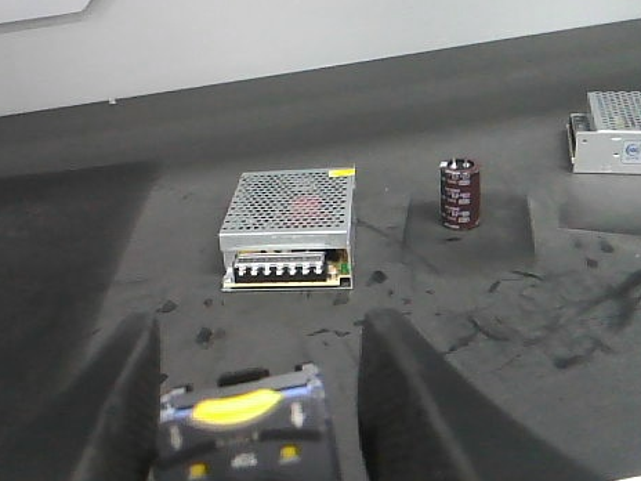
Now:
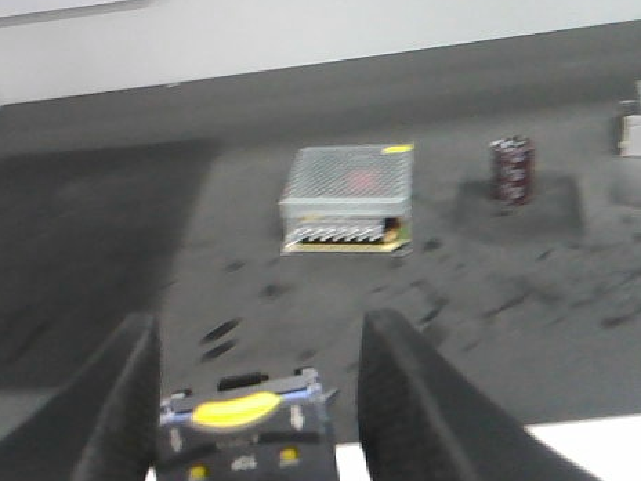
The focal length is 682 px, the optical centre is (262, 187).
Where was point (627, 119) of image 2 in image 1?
[577, 134]
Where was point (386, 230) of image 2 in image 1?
[329, 262]
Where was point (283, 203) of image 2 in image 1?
[222, 236]
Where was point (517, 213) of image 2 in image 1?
[466, 239]
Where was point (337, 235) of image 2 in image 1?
[279, 270]
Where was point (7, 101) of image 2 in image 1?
out of view
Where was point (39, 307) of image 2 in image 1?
out of view
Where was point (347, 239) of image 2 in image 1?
[289, 274]
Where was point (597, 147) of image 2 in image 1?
[546, 163]
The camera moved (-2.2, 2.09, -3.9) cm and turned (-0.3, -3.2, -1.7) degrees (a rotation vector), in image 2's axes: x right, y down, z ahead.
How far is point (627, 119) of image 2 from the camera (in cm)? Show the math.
In image 1: (577, 134)
Lens distortion: small
Corrected for the turn = (577, 134) rotated by (0.3, 3.2, 1.7) degrees = (626, 139)
Disparity in y = 139 - 119 = 20 px
Pixels from centre = 139 - 187 = -48 px
Depth = (focal length * move down - pixels from centre * move ahead) / disparity = (682 * 2.09 - (-48) * (-3.9)) / 20 = (1425.38 - 187.2) / 20 = 1238.18 / 20 = 61.9 cm
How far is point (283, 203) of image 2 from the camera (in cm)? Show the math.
In image 1: (222, 236)
Lens distortion: small
Corrected for the turn = (222, 236) rotated by (0.3, 3.2, 1.7) degrees = (259, 232)
Disparity in y = 232 - 203 = 29 px
Pixels from centre = 232 - 187 = 45 px
Depth = (focal length * move down - pixels from centre * move ahead) / disparity = (682 * 2.09 - 45 * (-3.9)) / 29 = (1425.38 - (-175.5)) / 29 = 1600.88 / 29 = 55.2 cm
